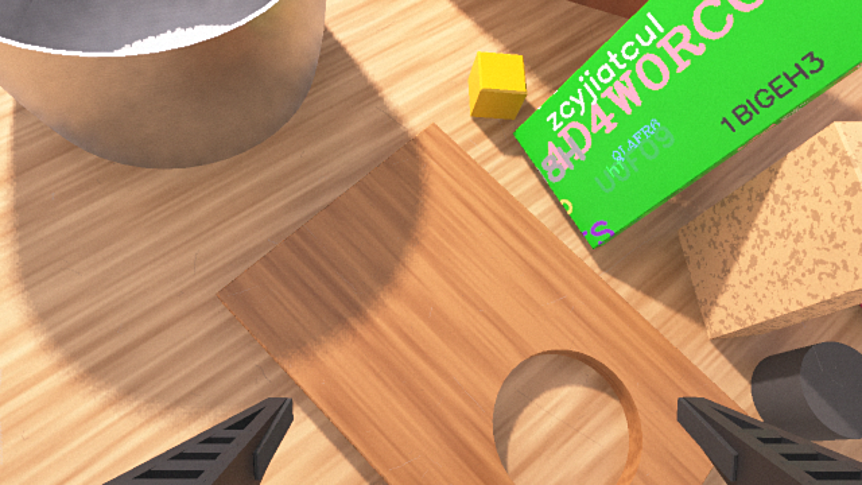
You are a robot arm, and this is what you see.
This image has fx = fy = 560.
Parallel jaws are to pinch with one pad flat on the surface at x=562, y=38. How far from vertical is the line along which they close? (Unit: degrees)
0
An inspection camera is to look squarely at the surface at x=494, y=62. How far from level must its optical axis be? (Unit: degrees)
90
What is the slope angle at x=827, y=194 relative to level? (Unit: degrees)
90
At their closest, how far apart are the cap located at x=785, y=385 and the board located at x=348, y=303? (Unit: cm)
1.1
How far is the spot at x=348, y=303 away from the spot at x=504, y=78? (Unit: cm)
11.3
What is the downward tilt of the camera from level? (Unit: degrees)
66
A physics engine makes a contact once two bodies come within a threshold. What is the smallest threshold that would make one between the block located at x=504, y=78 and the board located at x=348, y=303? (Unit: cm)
2.0
